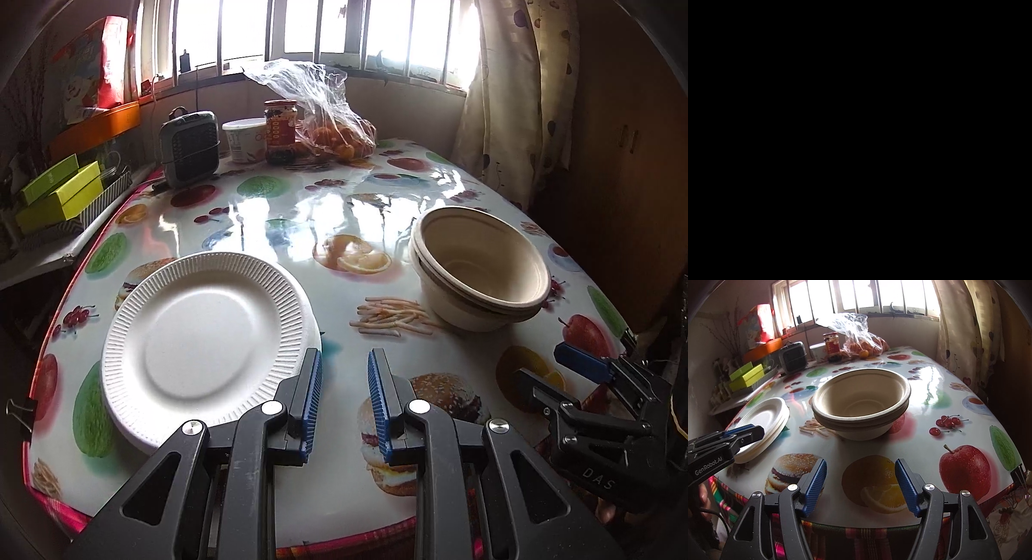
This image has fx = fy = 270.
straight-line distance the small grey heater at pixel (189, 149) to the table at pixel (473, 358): 51.1 cm.
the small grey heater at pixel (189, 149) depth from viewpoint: 36.2 cm.
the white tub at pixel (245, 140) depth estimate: 45.7 cm.
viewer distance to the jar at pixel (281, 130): 43.4 cm.
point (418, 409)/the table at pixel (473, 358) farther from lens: The table at pixel (473, 358).
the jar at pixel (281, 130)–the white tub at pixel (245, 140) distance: 8.4 cm.
